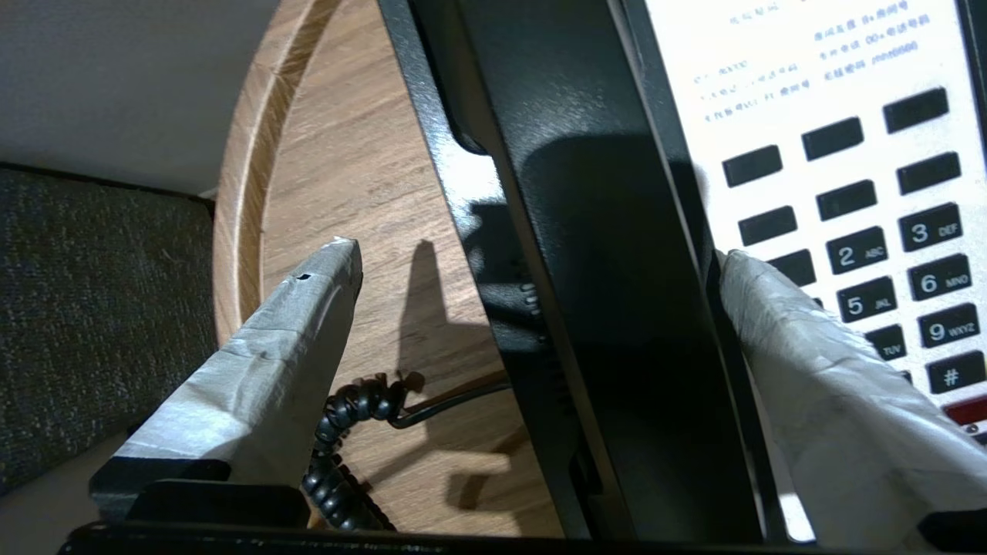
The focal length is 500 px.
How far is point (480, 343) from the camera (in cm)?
19.2
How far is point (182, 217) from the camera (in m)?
0.626
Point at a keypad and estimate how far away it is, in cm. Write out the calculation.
Pixel: (858, 251)
Edges: (830, 259), (883, 242)
Size in pixels = sqrt((883 - 830)^2 + (259 - 242)^2) = 56 px
Real size ≈ 1.6 cm
Depth = focal length * real size / size in pixels = 500 * 1.6 / 56 = 14.3 cm
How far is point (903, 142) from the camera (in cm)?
14.4
